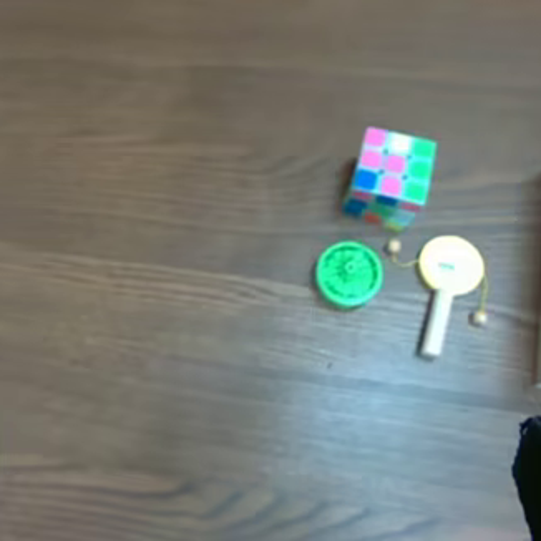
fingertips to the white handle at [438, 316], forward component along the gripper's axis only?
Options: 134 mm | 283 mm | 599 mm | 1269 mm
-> 283 mm
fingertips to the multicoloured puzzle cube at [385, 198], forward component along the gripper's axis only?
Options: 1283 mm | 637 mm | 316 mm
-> 316 mm
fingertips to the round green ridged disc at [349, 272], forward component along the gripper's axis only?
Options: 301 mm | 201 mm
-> 301 mm
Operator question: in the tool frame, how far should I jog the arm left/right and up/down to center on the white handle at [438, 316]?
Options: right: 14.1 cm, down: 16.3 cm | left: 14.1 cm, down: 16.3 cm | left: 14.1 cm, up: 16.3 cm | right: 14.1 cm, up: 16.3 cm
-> right: 14.1 cm, down: 16.3 cm
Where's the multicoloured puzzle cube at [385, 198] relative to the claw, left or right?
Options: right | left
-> right
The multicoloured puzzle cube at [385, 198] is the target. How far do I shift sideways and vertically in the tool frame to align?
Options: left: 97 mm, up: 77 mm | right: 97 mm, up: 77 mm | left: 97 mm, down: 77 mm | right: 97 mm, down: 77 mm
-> right: 97 mm, down: 77 mm
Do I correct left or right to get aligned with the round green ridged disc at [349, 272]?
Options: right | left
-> right
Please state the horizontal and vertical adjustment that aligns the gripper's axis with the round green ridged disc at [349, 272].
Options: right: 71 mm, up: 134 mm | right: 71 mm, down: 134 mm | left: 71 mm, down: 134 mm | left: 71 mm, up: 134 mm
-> right: 71 mm, down: 134 mm
